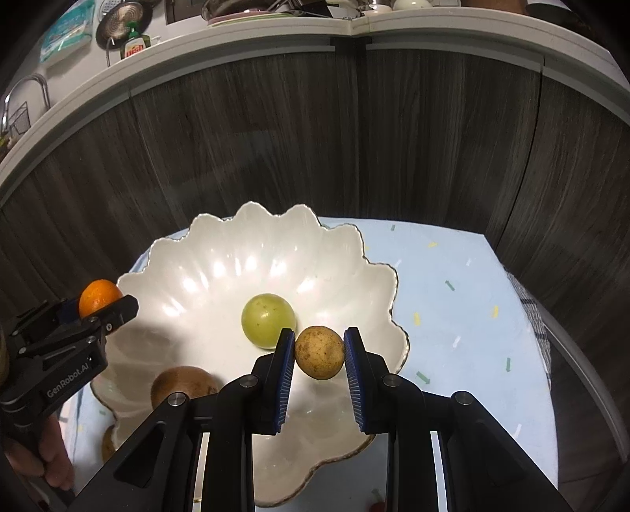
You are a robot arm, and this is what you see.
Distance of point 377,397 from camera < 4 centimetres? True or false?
False.
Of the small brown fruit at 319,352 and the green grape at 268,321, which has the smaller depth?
Pretty sure it's the small brown fruit.
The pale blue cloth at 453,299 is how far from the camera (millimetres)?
Close to 236 millimetres.
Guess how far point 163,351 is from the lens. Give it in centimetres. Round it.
I'd say 21 centimetres.
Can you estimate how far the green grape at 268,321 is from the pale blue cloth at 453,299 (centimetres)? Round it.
That's roughly 19 centimetres.
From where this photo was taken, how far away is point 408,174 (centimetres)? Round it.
Estimated at 43 centimetres.
